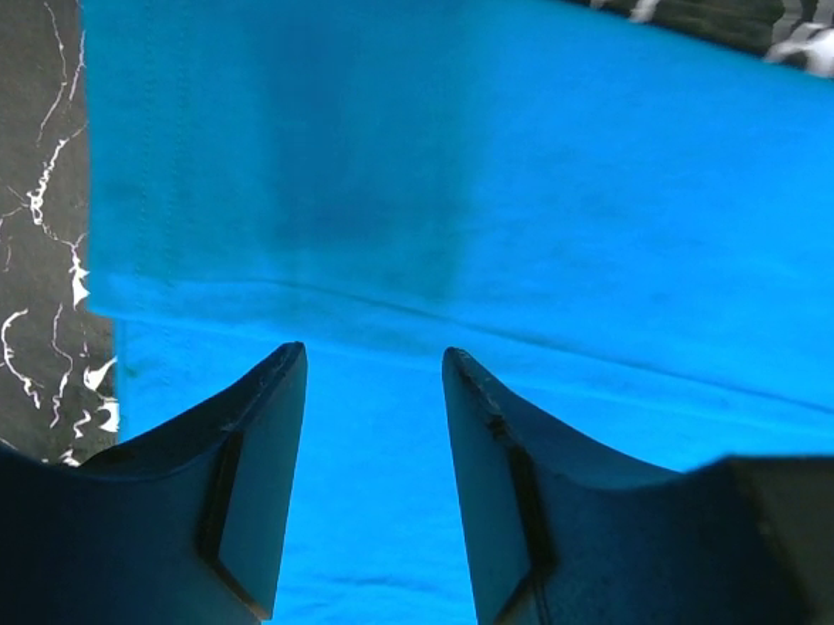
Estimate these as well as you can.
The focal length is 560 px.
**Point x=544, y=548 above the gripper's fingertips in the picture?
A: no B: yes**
A

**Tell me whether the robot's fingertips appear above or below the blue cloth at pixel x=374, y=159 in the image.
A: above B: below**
B

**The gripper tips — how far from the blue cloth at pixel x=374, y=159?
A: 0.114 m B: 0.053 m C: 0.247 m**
B

